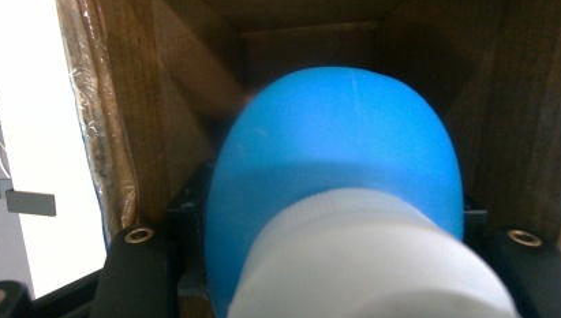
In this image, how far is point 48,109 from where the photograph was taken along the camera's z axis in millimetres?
249

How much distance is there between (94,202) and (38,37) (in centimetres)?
14.2

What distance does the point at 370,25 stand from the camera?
201mm

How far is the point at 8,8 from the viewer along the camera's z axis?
23.3 cm

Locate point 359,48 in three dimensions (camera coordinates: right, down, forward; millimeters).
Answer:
(55, -77, 206)

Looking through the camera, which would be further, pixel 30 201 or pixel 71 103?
pixel 30 201

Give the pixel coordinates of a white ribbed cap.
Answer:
[374, 266]

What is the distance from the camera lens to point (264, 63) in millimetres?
208

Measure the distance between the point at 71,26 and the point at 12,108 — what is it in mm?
275

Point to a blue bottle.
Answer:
[333, 179]

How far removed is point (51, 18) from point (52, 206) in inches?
6.34

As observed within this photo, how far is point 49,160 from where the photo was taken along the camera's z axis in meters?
0.26

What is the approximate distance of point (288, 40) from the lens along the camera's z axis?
20.4 centimetres

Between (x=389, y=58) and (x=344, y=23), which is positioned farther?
(x=344, y=23)

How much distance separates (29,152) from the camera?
260 millimetres

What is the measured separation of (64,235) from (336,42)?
29.3 cm

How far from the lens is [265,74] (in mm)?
210

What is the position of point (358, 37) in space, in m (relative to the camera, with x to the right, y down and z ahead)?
(0.054, -0.084, 0.204)

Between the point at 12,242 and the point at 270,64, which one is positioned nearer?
the point at 270,64
